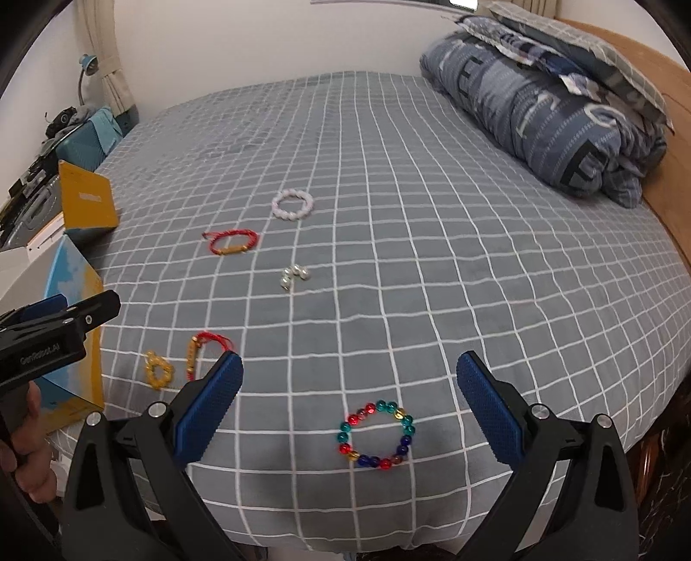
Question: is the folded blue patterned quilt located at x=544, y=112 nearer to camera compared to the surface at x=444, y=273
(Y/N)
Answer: N.

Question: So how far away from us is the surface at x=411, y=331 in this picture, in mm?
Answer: I'd say 261 mm.

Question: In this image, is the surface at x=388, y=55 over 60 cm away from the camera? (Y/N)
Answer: Y.

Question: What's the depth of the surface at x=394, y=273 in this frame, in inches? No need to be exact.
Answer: Around 12 in.

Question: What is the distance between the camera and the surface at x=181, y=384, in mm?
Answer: Its depth is about 220 mm.

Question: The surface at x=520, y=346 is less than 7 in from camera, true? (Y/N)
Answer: N.

